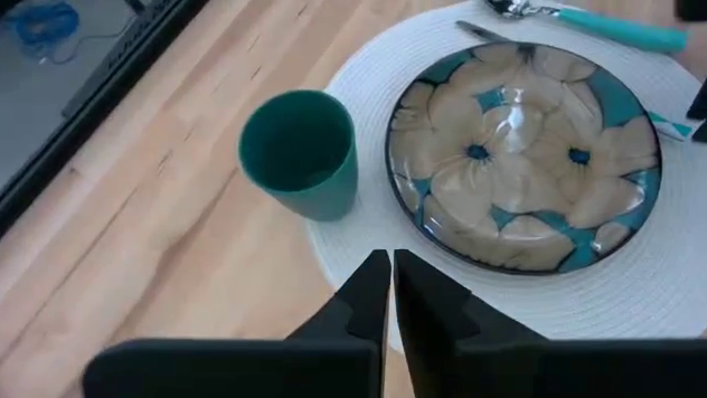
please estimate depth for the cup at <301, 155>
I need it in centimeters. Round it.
31 centimeters

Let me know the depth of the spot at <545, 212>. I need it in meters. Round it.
0.29 meters

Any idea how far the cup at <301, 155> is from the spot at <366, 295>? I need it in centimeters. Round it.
24 centimeters

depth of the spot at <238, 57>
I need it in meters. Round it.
0.41 meters

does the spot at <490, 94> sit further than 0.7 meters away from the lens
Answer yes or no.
no

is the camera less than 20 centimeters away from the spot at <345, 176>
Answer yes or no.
no

